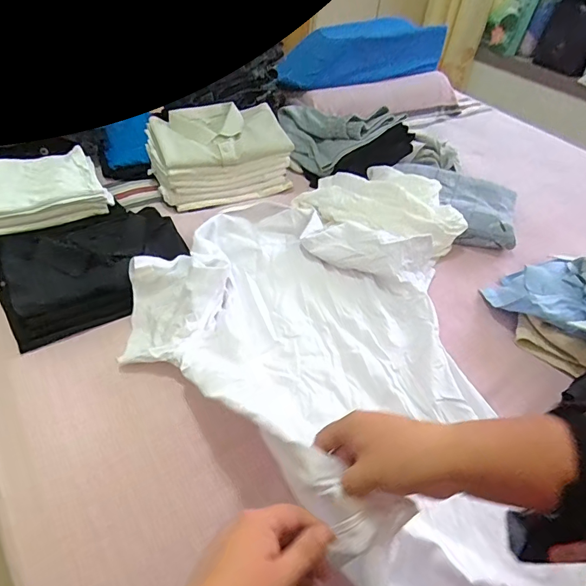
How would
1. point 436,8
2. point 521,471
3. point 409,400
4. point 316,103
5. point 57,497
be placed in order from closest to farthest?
1. point 521,471
2. point 57,497
3. point 409,400
4. point 316,103
5. point 436,8

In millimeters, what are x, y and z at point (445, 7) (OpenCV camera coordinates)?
(739, -1379, 2089)

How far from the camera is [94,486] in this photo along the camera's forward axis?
21.26 inches

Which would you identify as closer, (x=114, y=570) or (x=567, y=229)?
(x=114, y=570)

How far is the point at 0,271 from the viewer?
0.714 meters

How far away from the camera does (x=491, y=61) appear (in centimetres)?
219.8

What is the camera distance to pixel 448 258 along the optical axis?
0.895 meters

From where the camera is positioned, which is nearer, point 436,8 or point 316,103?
point 316,103

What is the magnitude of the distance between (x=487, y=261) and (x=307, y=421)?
569 millimetres

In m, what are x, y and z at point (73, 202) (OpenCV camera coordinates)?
(-0.401, -0.165, 0.789)

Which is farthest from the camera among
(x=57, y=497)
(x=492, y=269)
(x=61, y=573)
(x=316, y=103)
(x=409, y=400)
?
(x=316, y=103)

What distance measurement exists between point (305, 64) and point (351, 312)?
81.5cm

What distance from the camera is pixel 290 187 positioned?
103.5 cm

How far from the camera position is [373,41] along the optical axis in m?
1.205

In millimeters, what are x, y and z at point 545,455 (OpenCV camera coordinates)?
(165, 106, 281)

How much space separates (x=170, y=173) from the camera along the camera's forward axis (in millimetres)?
885

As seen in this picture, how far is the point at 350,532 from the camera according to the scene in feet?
1.068

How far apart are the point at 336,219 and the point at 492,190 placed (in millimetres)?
372

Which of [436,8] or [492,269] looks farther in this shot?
[436,8]

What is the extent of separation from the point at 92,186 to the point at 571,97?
217.5cm

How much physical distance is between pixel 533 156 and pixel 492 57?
1.186 metres

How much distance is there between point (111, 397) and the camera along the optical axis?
0.621 m

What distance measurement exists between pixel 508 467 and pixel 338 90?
115.8 centimetres
